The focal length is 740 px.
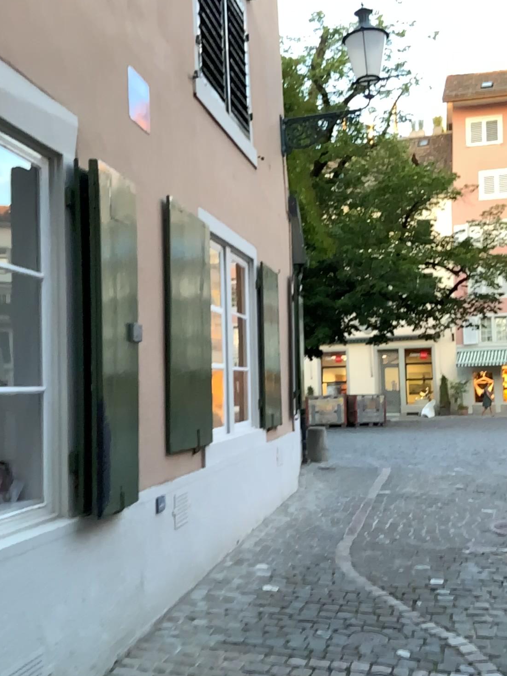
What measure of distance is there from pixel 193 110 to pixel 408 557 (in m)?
3.33

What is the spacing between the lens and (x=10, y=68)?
108 inches

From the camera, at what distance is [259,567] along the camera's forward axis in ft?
15.3

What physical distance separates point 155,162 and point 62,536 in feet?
7.13

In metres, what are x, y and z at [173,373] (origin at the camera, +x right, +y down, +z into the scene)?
(-0.45, 0.20, 4.18)

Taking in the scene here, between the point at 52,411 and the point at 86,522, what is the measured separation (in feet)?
1.59

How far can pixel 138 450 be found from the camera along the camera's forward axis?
3.50 metres

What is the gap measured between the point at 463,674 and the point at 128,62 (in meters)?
3.34

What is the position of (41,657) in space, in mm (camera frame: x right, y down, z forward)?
(-768, 1160, 2709)

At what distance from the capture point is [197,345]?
4.62 meters

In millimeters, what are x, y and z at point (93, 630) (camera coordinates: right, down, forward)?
(-670, 1224, 3122)

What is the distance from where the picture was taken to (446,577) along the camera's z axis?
444cm

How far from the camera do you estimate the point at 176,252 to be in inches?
171

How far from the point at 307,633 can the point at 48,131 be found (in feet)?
8.48

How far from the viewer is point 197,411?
4.56 m

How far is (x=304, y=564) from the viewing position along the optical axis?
4733 mm

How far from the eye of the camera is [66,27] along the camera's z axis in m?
3.17
